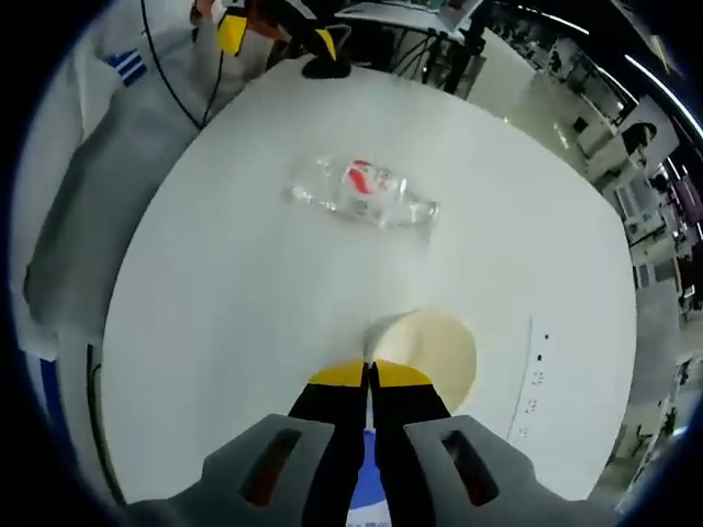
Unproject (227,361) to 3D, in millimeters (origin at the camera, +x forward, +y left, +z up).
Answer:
(187, 138, -107)

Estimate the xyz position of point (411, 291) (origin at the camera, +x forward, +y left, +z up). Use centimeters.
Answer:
(24.1, -5.0, -3.7)

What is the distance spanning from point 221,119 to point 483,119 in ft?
1.729

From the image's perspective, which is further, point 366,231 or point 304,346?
point 366,231

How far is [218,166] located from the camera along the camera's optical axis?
10.35 inches

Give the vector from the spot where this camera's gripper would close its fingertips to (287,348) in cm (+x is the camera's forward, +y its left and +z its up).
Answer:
(7.5, 8.6, -3.4)

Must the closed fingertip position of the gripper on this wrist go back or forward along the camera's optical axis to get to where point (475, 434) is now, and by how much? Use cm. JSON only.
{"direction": "back", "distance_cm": 8.2}

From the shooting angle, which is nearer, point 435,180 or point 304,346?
point 304,346

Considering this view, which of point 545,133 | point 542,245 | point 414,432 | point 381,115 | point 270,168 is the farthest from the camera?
point 545,133

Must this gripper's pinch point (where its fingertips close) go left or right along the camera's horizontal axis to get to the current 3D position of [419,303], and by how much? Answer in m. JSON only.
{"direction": "right", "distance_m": 0.046}

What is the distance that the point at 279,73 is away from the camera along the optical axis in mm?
366

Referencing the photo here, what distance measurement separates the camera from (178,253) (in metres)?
0.215

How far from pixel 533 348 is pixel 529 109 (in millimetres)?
3316

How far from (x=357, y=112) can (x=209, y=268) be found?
0.322 m

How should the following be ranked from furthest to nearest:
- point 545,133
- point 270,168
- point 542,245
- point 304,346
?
1. point 545,133
2. point 542,245
3. point 270,168
4. point 304,346

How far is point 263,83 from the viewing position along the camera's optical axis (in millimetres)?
345

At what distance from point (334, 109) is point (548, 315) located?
1.539 feet

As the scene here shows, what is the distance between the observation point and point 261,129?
29.6cm

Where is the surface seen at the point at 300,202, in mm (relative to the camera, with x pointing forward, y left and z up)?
(260, 75, 63)

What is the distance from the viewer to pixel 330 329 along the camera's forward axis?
0.708 ft

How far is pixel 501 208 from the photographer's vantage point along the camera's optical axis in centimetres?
30.6

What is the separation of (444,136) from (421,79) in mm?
1457

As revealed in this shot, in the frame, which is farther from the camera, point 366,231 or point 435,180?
point 435,180

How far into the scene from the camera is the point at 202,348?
18.6cm

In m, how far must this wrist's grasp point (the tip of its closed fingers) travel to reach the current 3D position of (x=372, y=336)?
0.095

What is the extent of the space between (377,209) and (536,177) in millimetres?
383

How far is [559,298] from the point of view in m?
0.268
